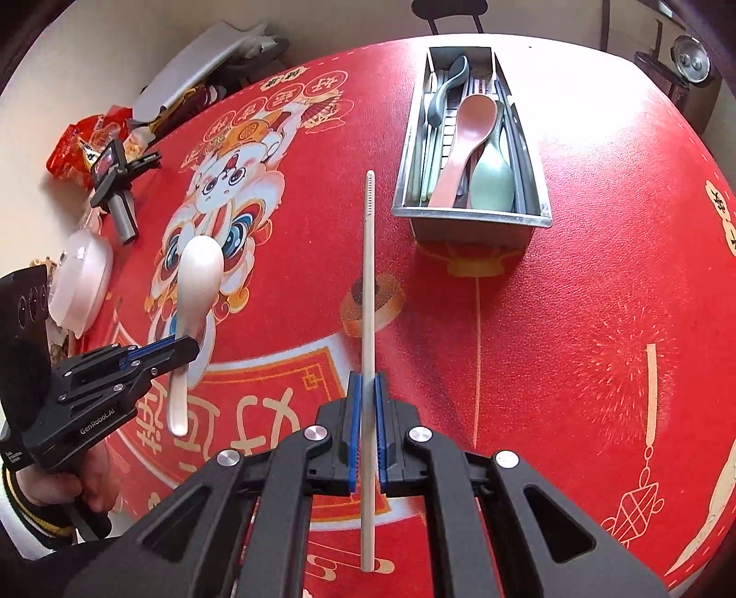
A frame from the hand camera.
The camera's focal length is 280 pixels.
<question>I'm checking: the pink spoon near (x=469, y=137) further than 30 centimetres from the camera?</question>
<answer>No.</answer>
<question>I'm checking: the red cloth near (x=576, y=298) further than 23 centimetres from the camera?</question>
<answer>No.</answer>
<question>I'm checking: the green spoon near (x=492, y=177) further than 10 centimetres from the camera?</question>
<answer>Yes.</answer>
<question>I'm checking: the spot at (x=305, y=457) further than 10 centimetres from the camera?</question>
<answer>No.</answer>
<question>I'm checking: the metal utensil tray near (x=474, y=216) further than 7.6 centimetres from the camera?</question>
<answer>Yes.</answer>
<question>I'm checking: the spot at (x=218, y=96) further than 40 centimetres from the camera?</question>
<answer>Yes.</answer>
